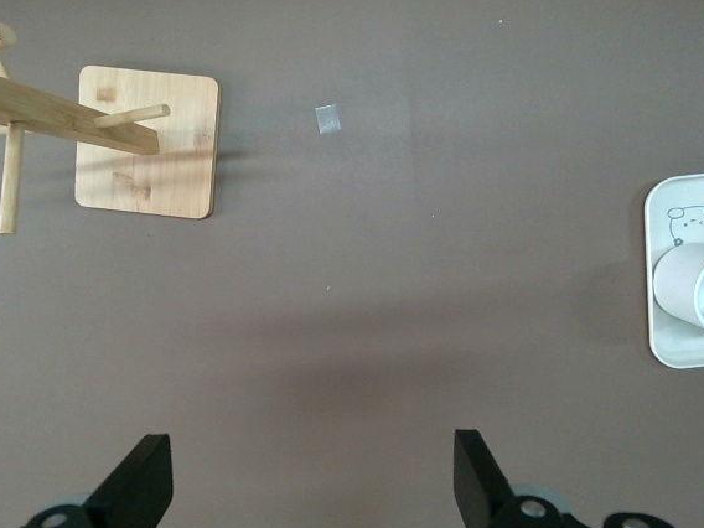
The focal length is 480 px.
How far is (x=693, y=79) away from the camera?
1.720 feet

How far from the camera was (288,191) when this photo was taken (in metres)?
0.556

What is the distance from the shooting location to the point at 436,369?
22.50 inches

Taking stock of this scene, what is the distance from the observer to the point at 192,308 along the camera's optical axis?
57.5cm

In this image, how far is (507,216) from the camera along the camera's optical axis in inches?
21.61

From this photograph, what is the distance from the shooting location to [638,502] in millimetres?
581

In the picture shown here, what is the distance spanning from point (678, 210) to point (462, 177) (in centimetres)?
24.5

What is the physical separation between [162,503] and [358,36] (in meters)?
0.513

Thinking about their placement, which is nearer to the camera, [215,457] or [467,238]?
[467,238]

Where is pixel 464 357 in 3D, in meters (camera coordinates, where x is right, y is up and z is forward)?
(0.132, -0.110, 0.569)

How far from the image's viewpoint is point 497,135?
0.539 meters

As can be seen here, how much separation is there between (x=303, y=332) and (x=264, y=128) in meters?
0.243

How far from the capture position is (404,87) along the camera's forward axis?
53.7 centimetres

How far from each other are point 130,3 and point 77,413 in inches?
19.59

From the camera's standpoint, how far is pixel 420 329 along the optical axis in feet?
1.860

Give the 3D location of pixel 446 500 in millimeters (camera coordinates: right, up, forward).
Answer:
(116, -289, 588)

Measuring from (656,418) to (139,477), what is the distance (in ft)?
2.036

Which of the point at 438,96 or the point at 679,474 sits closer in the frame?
the point at 438,96

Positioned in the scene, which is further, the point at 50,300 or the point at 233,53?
the point at 50,300

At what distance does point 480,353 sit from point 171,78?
47.7 cm

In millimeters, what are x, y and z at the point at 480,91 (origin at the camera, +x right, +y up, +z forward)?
(143, 193, 535)
